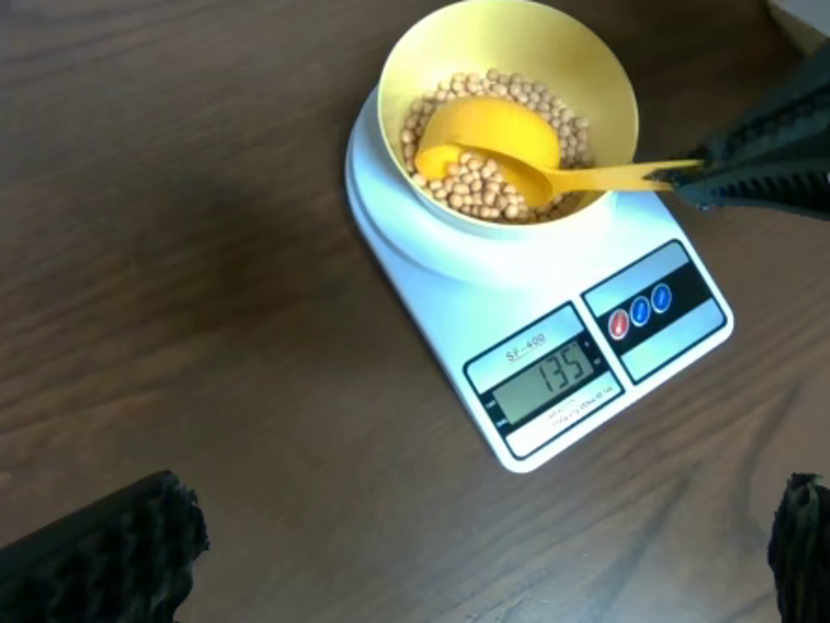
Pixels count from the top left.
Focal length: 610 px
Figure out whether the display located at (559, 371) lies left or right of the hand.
From what I can see, right.

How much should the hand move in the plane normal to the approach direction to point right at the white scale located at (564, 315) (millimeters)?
To center the white scale located at (564, 315) on the tool axis, the gripper moves 37 millimeters right and 71 millimeters down.

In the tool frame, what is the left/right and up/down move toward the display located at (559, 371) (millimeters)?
To center the display located at (559, 371) on the tool axis, the gripper moves 34 millimeters right and 94 millimeters down.

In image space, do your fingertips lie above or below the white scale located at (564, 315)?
The fingertips appear below the white scale located at (564, 315) in the image.

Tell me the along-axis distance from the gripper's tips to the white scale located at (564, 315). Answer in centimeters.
20.8 centimeters forward.

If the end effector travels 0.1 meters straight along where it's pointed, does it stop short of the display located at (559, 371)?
Yes

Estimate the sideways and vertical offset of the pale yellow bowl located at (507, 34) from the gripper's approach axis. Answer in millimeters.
The gripper should go 7 millimeters right and 60 millimeters up.

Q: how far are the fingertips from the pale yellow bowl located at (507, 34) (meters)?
My estimate: 0.268 meters.

